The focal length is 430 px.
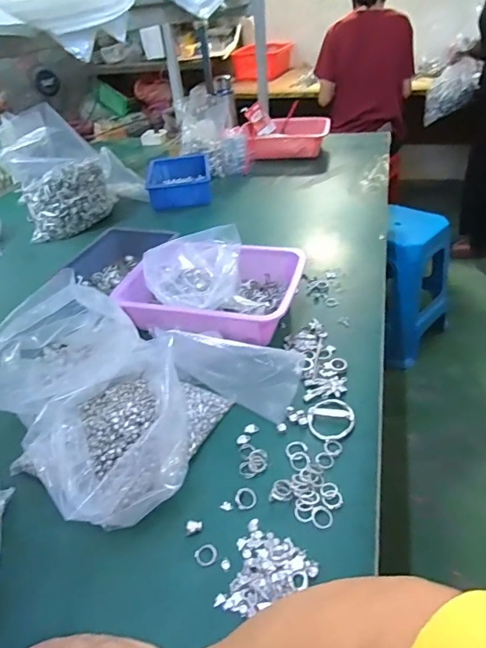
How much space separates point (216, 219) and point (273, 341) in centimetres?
62.3

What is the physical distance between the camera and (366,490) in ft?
1.608

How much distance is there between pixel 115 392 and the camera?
0.585m

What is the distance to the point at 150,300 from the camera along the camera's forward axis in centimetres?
72.2

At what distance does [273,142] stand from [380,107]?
0.862 meters

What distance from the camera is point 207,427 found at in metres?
0.567

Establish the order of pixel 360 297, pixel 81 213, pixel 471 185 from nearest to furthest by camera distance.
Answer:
1. pixel 360 297
2. pixel 81 213
3. pixel 471 185

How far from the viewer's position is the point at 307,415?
0.576 metres

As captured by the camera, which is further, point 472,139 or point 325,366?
point 472,139

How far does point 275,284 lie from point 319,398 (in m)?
0.266

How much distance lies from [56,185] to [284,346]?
28.39 inches

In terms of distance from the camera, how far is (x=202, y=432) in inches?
22.00

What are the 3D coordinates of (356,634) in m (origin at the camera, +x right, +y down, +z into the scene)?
(0.066, 0.181, 0.253)

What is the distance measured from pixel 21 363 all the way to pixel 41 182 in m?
0.626

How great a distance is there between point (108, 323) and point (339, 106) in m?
1.899

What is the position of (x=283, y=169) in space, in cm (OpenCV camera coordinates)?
(12.8, -48.6, 136.0)

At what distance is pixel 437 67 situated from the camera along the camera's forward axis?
2.230 meters

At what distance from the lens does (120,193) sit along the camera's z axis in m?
1.257

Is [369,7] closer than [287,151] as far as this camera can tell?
No

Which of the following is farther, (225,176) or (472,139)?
(472,139)

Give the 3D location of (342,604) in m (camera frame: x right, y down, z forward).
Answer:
(0.061, 0.173, 0.267)

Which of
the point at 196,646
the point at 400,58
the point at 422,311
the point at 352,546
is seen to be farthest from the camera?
the point at 400,58

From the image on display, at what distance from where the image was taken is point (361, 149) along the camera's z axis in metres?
1.452
